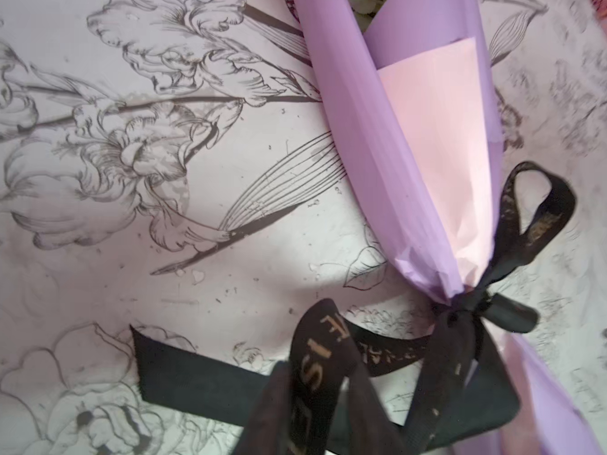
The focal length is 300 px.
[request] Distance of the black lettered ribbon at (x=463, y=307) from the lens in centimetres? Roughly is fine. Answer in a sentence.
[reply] The camera is separated from the black lettered ribbon at (x=463, y=307) by 19 cm.
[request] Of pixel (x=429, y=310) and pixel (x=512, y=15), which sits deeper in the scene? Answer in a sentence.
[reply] As for pixel (x=429, y=310) and pixel (x=512, y=15), the farther away is pixel (x=512, y=15).
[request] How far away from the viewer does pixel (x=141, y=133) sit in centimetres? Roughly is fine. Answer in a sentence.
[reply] The range from the camera to pixel (x=141, y=133) is 18 cm.
